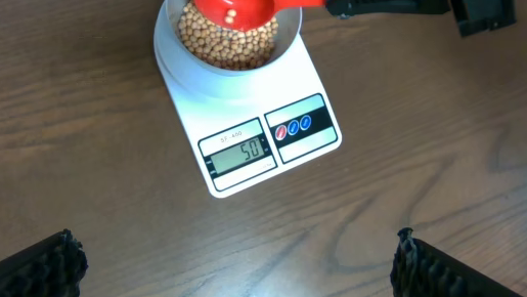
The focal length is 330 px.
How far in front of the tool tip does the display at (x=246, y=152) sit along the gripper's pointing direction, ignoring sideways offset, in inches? 9
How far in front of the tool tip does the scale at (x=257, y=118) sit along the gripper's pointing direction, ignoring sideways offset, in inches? 10
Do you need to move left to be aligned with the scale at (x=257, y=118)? No.
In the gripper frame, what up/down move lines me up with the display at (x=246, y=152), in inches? 4 down
